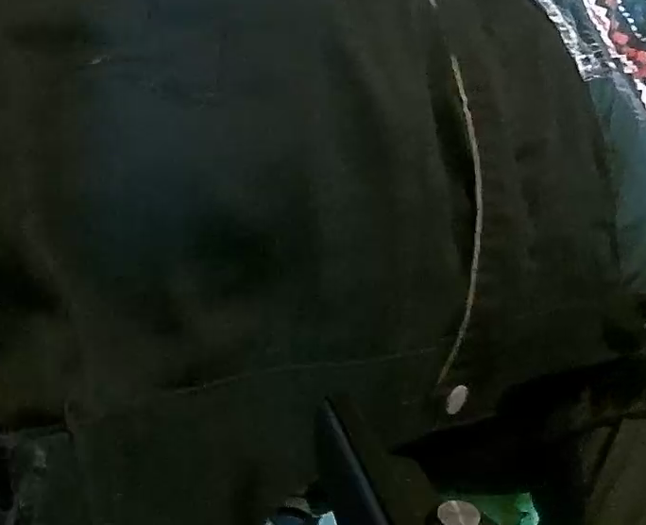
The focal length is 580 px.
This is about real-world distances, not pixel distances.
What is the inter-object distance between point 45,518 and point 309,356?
10.0cm

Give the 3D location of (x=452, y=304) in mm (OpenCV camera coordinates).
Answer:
(57, 18, 249)

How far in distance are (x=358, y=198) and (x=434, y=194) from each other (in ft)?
0.165

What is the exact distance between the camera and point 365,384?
20.6 cm

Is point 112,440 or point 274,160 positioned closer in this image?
point 112,440

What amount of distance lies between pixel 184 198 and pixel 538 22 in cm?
41.5

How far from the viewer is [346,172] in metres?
0.199

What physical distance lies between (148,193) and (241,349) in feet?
0.178

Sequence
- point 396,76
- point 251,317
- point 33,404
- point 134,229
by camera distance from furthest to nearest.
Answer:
point 396,76 > point 251,317 > point 134,229 > point 33,404

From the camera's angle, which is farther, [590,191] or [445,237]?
[590,191]

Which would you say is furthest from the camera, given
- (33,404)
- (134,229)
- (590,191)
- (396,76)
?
(590,191)

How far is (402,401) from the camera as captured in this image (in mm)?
223

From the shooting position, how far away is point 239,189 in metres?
0.161

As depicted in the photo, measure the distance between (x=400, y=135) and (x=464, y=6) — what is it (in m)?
0.167

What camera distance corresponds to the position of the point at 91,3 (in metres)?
0.134

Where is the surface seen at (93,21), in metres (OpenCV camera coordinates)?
(-0.058, -0.064, 0.134)

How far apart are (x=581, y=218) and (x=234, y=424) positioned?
0.316m

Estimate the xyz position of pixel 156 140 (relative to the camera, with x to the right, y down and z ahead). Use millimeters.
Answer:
(-43, -32, 144)

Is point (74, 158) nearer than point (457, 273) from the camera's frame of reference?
Yes

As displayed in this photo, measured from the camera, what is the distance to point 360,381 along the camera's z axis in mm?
204

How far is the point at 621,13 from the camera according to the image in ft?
2.768

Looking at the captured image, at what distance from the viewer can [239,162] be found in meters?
0.163

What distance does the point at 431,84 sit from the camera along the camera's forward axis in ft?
0.839
